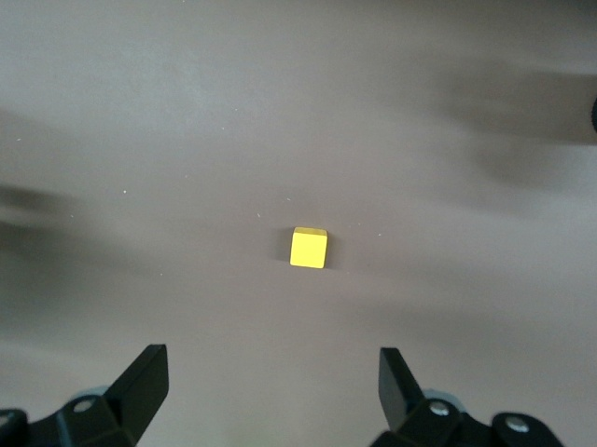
[request] Relative to the gripper, is the block on the left?
[reply] no
[request] the depth at the block?
[reply] That's 52.7 cm.
